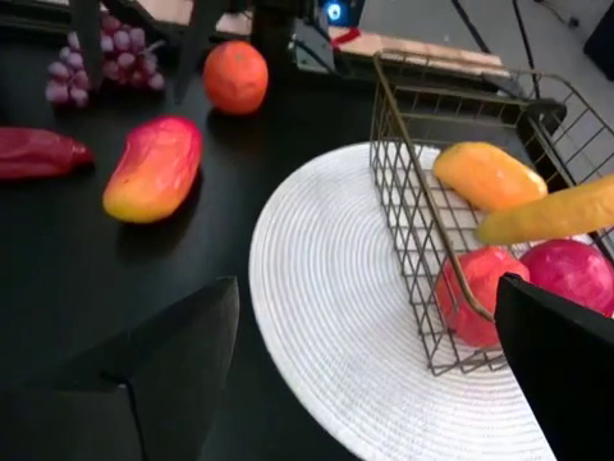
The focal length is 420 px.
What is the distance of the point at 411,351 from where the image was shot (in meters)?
0.322

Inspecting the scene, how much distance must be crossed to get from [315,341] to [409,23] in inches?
114.31

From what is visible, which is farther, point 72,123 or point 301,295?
point 72,123

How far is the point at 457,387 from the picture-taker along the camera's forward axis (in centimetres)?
30.8

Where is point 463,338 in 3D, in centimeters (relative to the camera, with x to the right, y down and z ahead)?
(11.7, 8.0, 30.2)

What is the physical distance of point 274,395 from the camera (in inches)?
11.39

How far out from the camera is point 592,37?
2782 millimetres

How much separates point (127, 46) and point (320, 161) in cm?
23.7

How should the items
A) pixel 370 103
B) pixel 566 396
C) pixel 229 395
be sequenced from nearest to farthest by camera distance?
pixel 566 396
pixel 229 395
pixel 370 103

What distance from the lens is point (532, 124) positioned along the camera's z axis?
54.8 cm

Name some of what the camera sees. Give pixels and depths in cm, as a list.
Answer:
- red chilli (0, 151): 35.6 cm
- small round orange (234, 77): 43.3 cm
- red-and-yellow oval mango (155, 167): 34.6 cm

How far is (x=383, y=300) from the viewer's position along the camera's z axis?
0.349 meters

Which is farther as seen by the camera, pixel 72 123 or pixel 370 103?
pixel 370 103

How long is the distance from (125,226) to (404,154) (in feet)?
1.006

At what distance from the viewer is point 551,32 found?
3.069 metres

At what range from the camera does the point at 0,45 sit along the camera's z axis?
49.5 centimetres

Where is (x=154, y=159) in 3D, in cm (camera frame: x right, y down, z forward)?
(-12.4, -5.8, 34.8)

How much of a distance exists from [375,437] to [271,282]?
13.9cm
